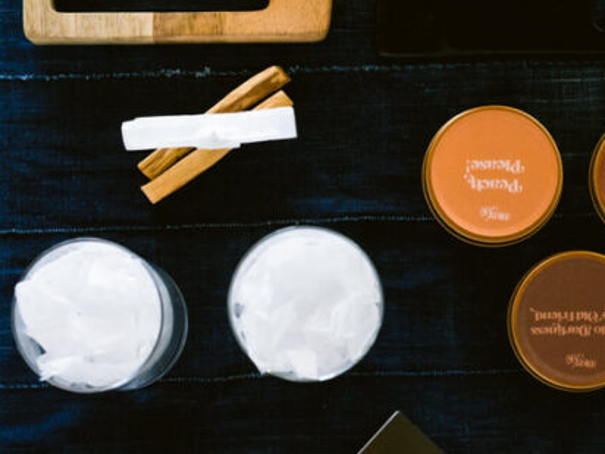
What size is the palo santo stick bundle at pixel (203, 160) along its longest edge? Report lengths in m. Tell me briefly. Looks like 0.099 m.
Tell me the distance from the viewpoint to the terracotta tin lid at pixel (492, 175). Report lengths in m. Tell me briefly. Somewhere near 0.768 m.
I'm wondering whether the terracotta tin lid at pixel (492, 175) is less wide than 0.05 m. no
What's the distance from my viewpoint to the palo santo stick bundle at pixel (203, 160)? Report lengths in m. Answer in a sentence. It's roughly 0.768 m from the lens.
